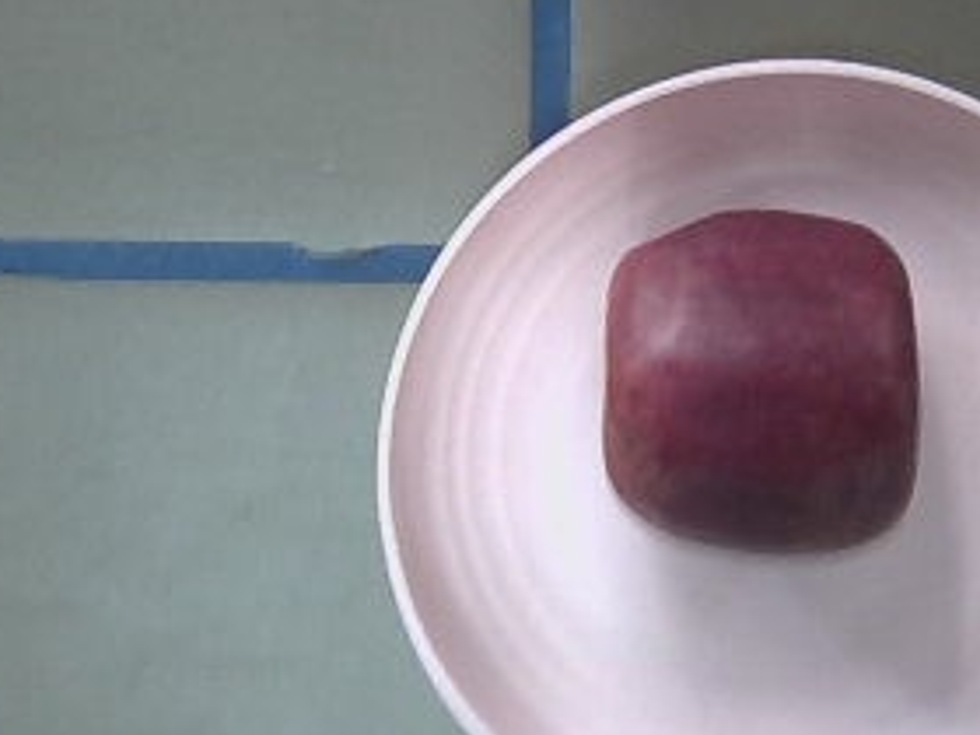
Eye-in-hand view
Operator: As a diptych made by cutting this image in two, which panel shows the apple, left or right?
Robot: right
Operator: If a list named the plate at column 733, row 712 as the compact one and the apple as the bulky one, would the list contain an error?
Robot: yes
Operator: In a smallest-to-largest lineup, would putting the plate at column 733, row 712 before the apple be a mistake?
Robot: yes
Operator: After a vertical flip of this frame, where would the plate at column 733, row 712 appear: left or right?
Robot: right
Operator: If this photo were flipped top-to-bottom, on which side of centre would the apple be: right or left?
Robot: right
